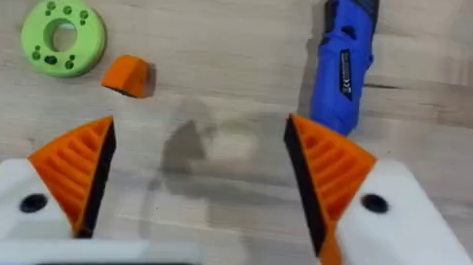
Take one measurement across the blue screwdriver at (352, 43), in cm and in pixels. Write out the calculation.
Real size ≈ 4.9 cm
Opposite edges: (322, 37), (371, 47)
Size in pixels = √((371 − 322)² + (47 − 37)²) = 50 px
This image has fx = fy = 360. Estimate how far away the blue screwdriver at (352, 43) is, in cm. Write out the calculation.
Depth = focal length × real size / size in pixels = 360 × 4.9 / 50 = 35.3 cm
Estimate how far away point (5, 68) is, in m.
0.411
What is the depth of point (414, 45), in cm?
39.2
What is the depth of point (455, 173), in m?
0.380
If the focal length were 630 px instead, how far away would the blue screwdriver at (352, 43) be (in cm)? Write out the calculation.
Depth = focal length × real size / size in pixels = 630 × 4.9 / 50 = 61.7 cm
